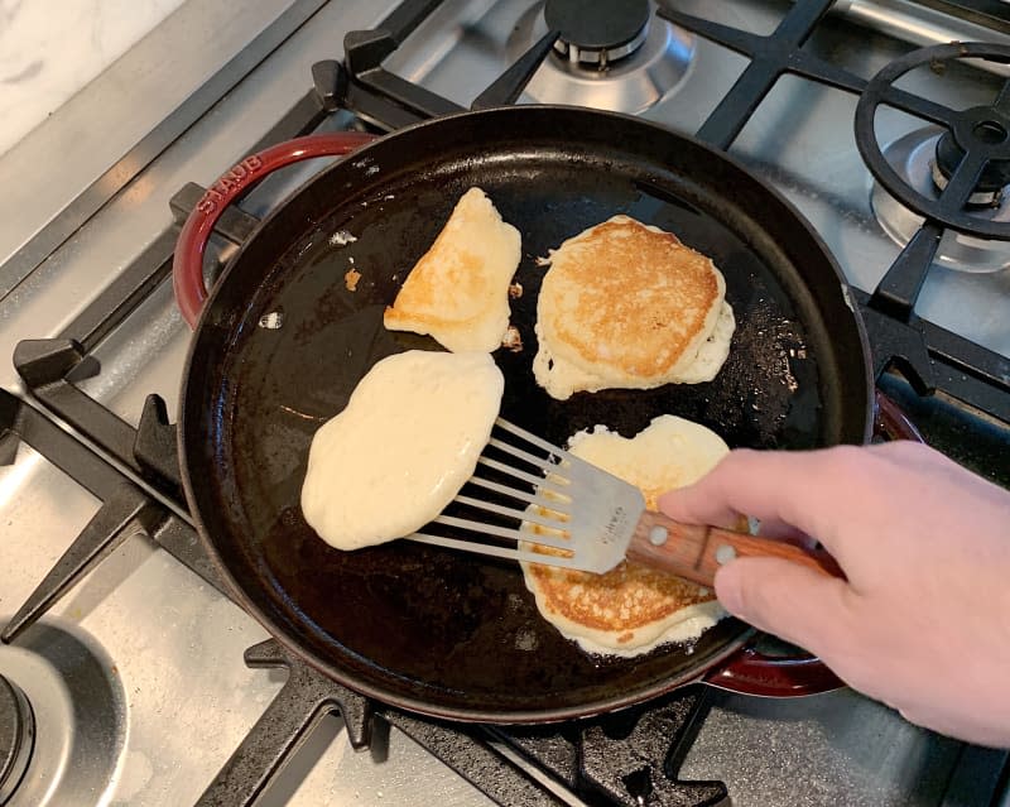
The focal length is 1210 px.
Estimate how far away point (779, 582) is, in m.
0.412
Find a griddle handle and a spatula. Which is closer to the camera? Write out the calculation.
Griddle handle: at (227, 195), depth ≈ 60.1 cm
Spatula: at (583, 517), depth ≈ 49.0 cm
Comparison: 49.0 < 60.1
Answer: spatula
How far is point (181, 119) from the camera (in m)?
0.694
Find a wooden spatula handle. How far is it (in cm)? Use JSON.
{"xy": [712, 548], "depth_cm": 44.2}
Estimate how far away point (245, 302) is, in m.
0.612
